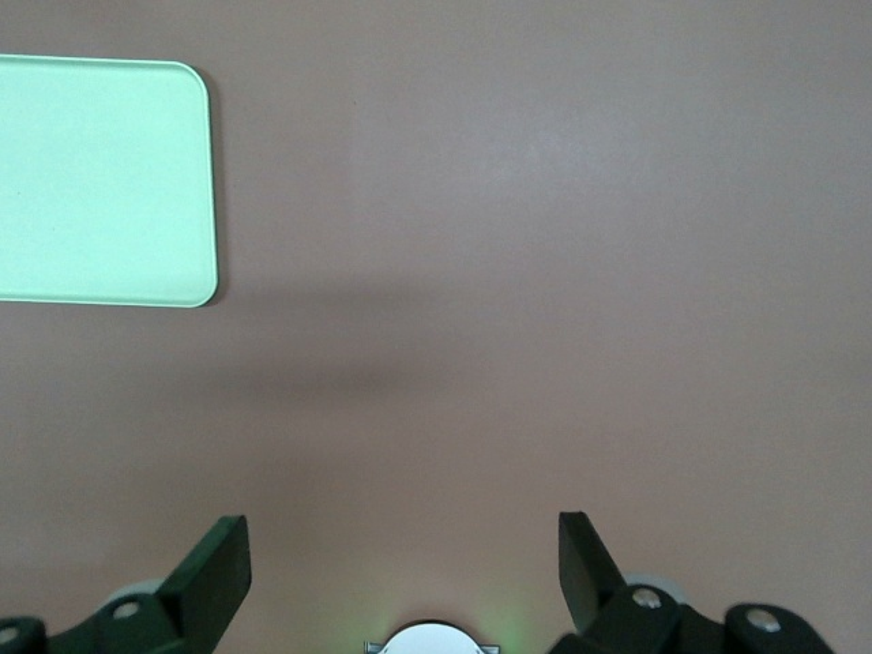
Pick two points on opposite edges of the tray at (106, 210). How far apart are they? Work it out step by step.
Real size ≈ 26.7 cm
Edges: (109, 60), (109, 303)
Size in pixels = 303 - 60 = 243 px
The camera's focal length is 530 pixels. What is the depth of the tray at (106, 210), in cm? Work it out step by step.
Depth = focal length × real size / size in pixels = 530 × 26.7 / 243 = 58.2 cm
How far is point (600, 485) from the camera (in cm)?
65.7
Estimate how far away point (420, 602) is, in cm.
69.9
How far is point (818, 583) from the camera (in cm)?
68.0
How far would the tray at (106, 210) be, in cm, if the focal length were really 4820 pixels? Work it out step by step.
Depth = focal length × real size / size in pixels = 4820 × 26.7 / 243 = 529.6 cm
